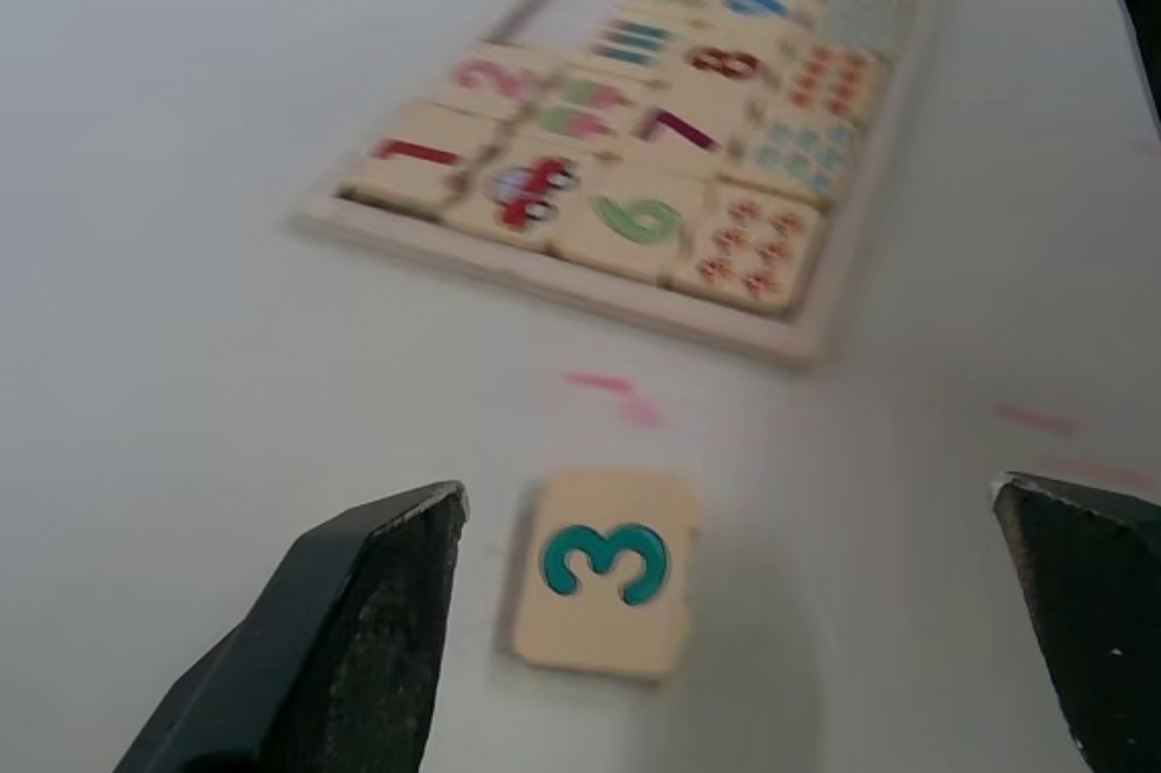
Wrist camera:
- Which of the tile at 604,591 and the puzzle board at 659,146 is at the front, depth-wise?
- The tile is closest.
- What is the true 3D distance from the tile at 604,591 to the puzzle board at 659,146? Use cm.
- Just about 12 cm.
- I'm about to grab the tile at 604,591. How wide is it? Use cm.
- Roughly 3 cm.
